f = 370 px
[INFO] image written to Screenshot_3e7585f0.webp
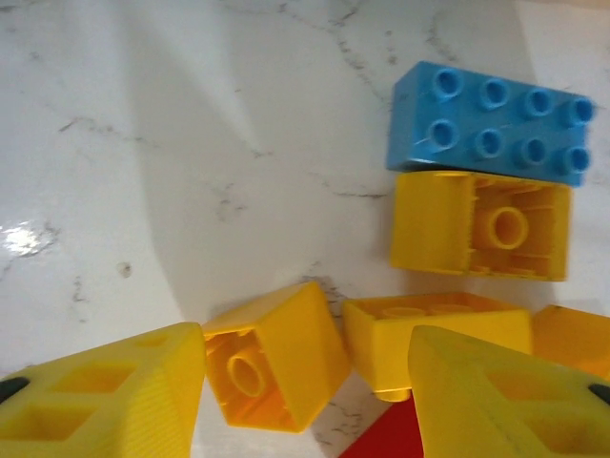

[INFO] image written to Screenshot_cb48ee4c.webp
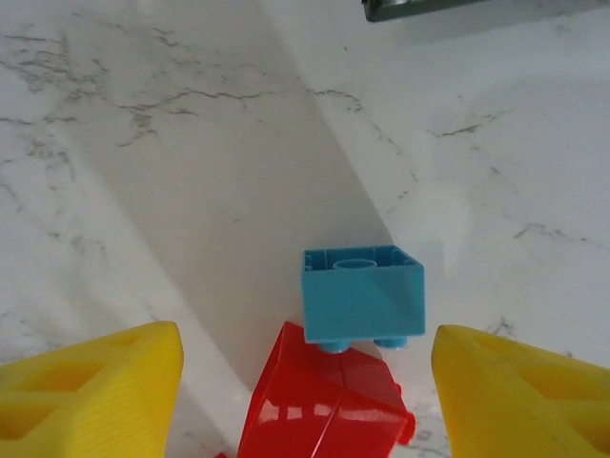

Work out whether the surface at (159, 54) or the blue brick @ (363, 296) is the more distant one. The surface at (159, 54)
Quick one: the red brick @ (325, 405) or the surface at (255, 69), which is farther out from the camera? The surface at (255, 69)
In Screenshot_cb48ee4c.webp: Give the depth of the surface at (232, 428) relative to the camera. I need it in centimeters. 13.4cm
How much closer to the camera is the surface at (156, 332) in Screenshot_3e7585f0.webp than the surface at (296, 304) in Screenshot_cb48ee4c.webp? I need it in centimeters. 4.4cm
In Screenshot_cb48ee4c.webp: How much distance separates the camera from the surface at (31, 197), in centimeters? 12.6cm
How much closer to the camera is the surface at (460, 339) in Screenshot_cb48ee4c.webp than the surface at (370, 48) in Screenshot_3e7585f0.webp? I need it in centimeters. 5.2cm
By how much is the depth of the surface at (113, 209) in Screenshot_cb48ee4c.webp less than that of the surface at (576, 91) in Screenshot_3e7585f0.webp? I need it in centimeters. 2.1cm
